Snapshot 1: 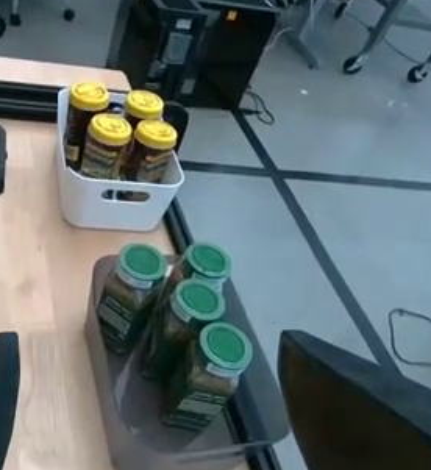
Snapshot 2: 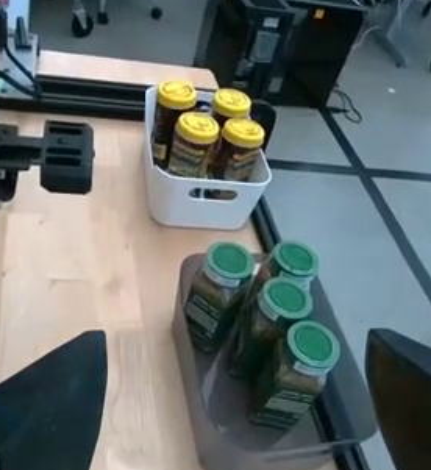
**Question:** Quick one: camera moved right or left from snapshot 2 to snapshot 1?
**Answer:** right

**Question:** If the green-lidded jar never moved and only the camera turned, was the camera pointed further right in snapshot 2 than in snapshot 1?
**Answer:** no

